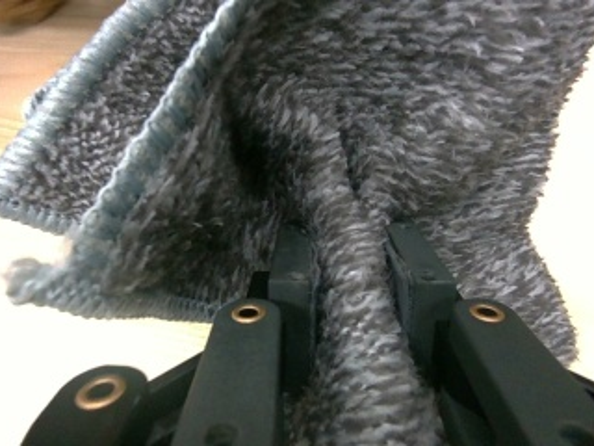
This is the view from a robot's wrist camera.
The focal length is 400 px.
Question: Find the distance between the point at <166, 290> and the camera. Use millimetres.
Answer: 93 mm.

Question: From where the camera sits, does the point at <388, 229> lie nearer than the point at <479, 424>?
Answer: No.

Question: Find the distance between the point at <574, 144> and the camera. Use millimetres.
Answer: 170 mm.

Question: Quick one: depth of the point at <420, 199>, in millimetres?
Answer: 94 mm.

Question: Distance of the point at <47, 197> from the lens, in millimetres?
Answer: 80 mm.

